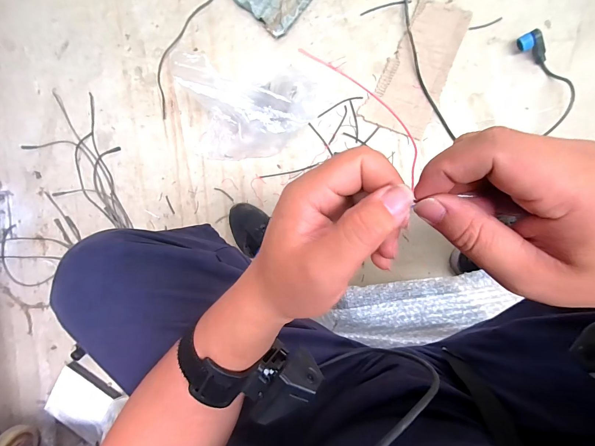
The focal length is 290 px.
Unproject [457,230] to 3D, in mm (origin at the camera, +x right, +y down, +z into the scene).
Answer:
(78, 4, 142)

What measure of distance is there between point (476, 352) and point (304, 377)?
259 millimetres

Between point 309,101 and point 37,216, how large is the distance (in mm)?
819

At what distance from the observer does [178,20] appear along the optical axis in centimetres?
73.8

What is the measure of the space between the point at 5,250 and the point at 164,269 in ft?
2.988

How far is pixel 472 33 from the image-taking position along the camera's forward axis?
0.659 meters

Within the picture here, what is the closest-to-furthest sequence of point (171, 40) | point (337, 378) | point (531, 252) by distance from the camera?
point (531, 252) → point (337, 378) → point (171, 40)

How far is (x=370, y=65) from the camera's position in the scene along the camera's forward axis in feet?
2.265

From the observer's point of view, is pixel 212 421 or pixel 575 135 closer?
pixel 212 421

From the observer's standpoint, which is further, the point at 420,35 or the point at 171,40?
the point at 171,40

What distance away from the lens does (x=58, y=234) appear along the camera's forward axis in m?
0.816

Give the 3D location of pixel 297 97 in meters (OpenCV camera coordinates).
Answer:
(0.000, -0.288, 0.669)

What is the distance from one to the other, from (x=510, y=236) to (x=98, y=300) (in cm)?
29.6

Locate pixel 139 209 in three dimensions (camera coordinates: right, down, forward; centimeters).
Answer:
(-42.4, -3.6, 77.8)

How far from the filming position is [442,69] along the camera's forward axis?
66.2 centimetres

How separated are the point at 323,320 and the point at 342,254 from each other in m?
0.394

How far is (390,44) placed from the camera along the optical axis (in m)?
0.674

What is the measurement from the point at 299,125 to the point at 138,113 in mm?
456

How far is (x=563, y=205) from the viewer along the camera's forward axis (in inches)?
4.52

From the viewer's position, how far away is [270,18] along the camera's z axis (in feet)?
2.283

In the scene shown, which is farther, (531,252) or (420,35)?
(420,35)

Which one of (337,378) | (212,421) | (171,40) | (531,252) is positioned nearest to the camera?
(531,252)

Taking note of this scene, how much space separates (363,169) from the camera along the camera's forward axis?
0.150 meters
